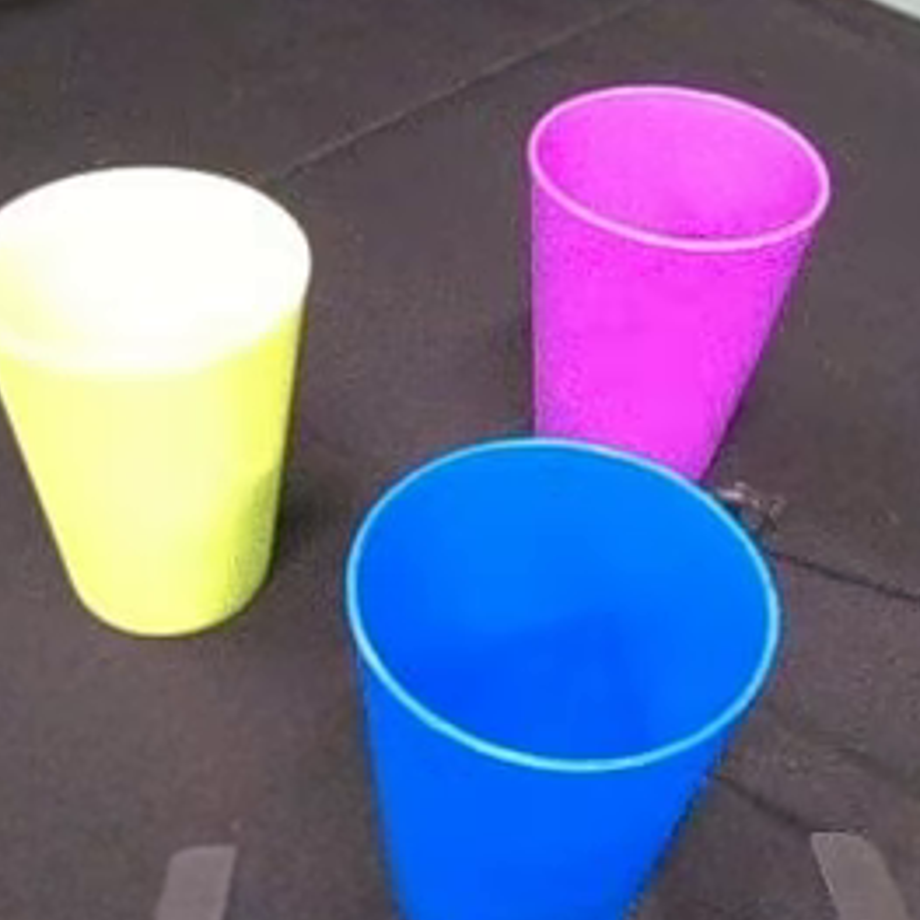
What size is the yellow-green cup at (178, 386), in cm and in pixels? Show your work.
Actual size ≈ 9.1 cm
Endpoints: (94, 173), (258, 586)
Apparent size = √((258 − 94)² + (586 − 173)²) = 444 px
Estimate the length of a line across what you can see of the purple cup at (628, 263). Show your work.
Actual size ≈ 5.4 cm
Endpoints: (532, 235), (777, 307)
Apparent size = √((777 − 532)² + (307 − 235)²) = 255 px
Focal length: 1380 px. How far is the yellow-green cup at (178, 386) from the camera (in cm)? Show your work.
Distance = focal length × actual size / apparent size = 1380 × 9.1 / 444 = 28.3 cm
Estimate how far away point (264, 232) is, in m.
0.268
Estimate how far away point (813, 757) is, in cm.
28.2
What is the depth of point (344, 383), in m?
0.360
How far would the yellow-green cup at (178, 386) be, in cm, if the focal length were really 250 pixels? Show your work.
Distance = focal length × actual size / apparent size = 250 × 9.1 / 444 = 5.1 cm
